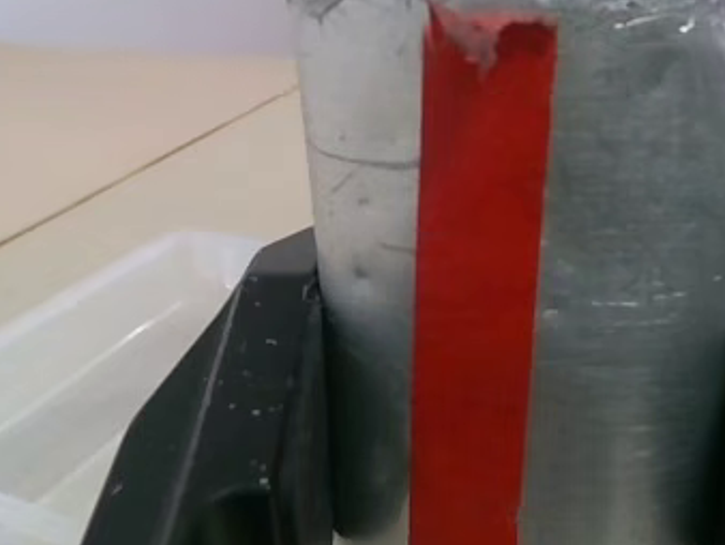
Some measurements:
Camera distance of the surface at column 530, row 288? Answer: The depth is 63 mm.
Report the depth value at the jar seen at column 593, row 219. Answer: It's about 61 mm away.
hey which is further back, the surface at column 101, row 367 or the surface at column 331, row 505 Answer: The farther one is the surface at column 101, row 367.
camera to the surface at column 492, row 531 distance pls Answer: Around 72 mm.
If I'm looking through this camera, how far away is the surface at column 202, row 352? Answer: Looks like 73 mm.
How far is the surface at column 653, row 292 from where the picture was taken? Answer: It's 64 mm away.
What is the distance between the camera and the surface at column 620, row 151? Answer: About 60 mm.
